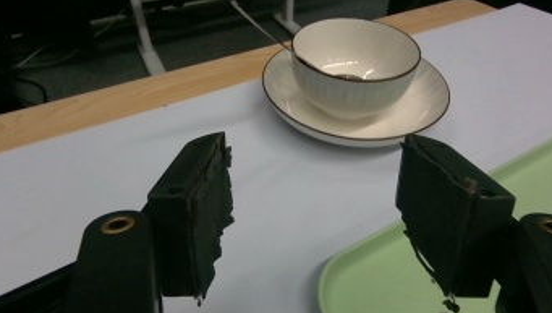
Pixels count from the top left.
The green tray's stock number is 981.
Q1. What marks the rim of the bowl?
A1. A thin dark brown line

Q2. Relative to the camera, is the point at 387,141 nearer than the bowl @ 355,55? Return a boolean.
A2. True

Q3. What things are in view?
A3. Bowl, saucer, spoon, green tray, table

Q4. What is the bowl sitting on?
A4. A saucer

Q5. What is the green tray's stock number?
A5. The green tray's stock number is 981.

